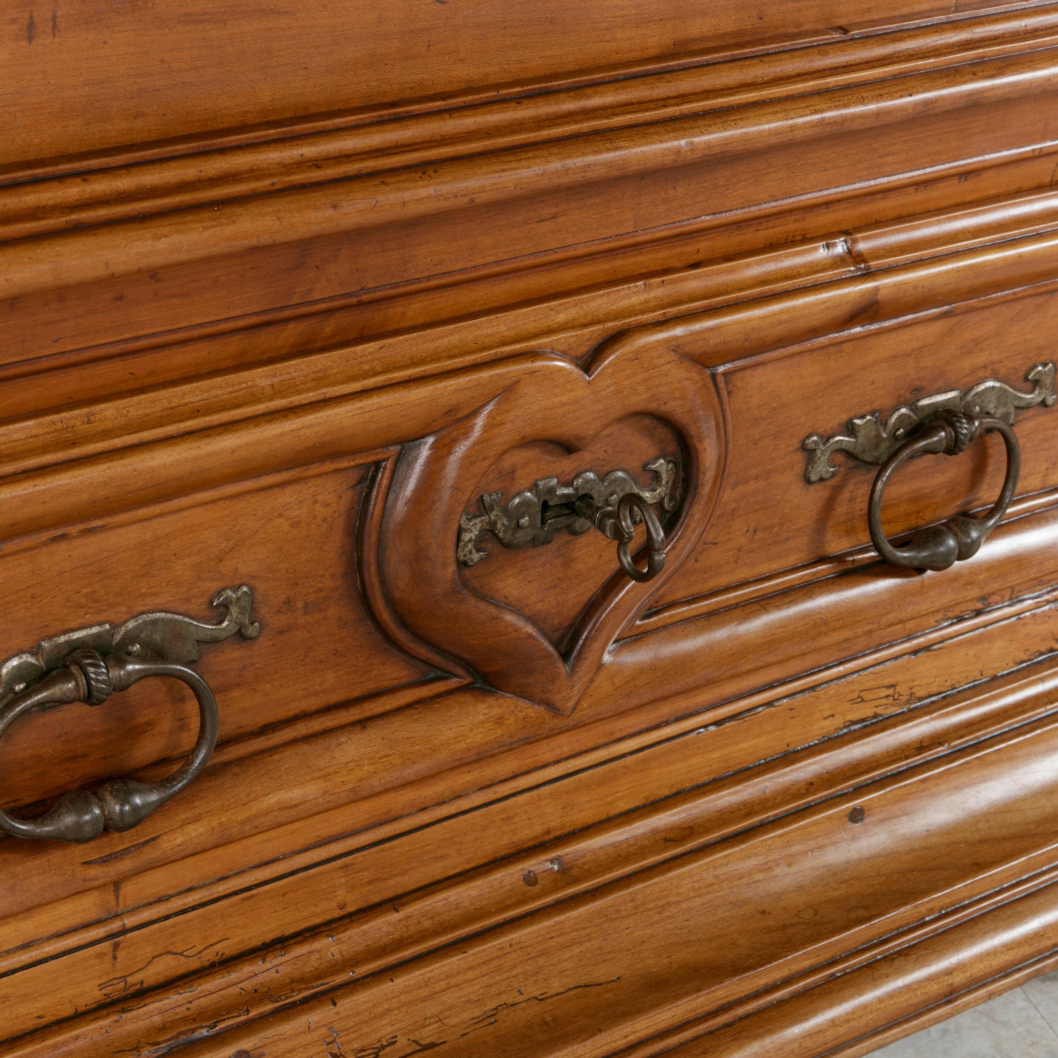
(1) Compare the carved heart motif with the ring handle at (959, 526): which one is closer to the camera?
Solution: Looks like the carved heart motif.
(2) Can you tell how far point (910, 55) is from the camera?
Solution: About 0.859 m.
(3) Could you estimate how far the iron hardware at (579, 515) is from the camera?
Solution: About 0.893 m from the camera.
